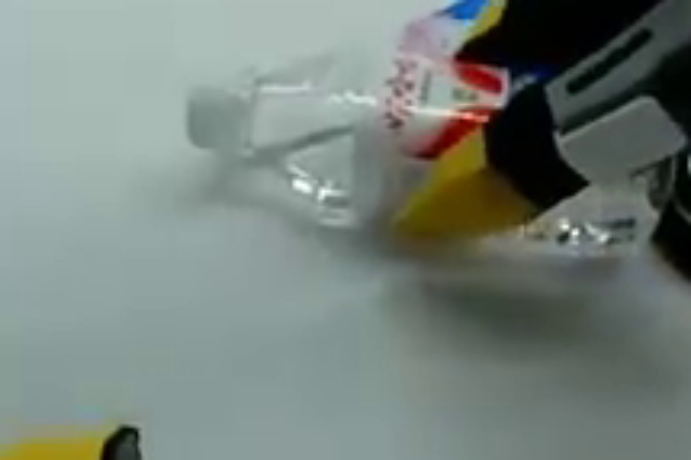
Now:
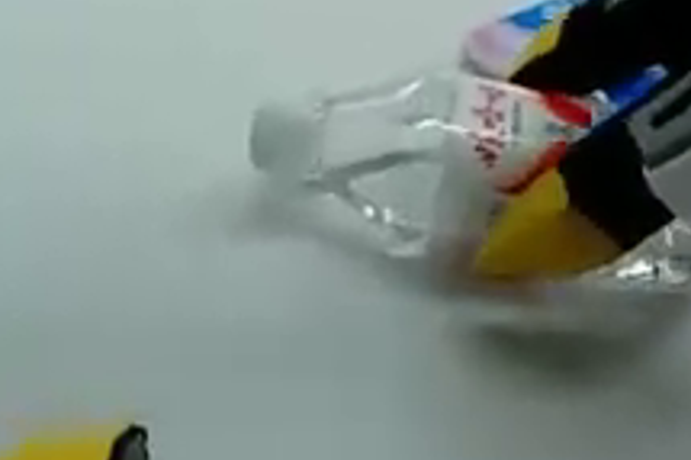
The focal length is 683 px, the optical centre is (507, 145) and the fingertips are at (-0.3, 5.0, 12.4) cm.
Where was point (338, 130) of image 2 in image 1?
[267, 108]
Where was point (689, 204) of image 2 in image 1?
[605, 173]
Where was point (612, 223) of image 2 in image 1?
[531, 189]
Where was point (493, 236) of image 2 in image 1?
[409, 200]
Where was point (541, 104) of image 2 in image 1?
[454, 74]
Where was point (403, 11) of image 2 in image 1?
out of view
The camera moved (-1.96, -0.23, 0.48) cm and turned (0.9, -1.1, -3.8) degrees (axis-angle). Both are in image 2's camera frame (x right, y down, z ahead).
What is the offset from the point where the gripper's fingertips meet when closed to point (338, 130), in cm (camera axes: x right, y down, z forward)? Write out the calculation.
Same point in image 1: (267, 108)
Lens distortion: too large to triangulate
Estimated depth ≈ 22.7 cm
Right of the camera = (x - centre x) × depth / focal length = (338 - 507) × 22.7 / 683 = -5.6 cm
Down from the camera = (y - centre y) × depth / focal length = (130 - 145) × 22.7 / 683 = -0.5 cm
Offset = (right, down, depth) - fingertips = (-5.6, -0.5, 22.7) - (-0.3, 5.0, 12.4) = (-5.3, -5.5, 10.3) cm
Between the fingers? no
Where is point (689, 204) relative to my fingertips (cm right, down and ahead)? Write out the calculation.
Same point in image 1: (605, 173)
Lens distortion: small
Corrected for the turn = (605, 173) rotated by (-0.9, 1.1, 3.8) degrees = (616, 191)
Parallax in x = 616 - 689 = -73 px
Pixels from centre = 616 - 507 = 109 px
Depth = (focal length × move right - pixels from centre × move ahead) / parallax = (683 × (-1.96) - 109 × 0.48) / (-73) = (-1338.68 - 52.32) / (-73) = -1391 / (-73) = 19.1 cm
Right of the camera = (x - centre x) × depth / focal length = (689 - 507) × 19.1 / 683 = 5.1 cm
Down from the camera = (y - centre y) × depth / focal length = (204 - 145) × 19.1 / 683 = 1.6 cm
Offset = (right, down, depth) - fingertips = (5.1, 1.6, 19.1) - (-0.3, 5.0, 12.4) = (5.4, -3.4, 6.7) cm
Between the fingers? no
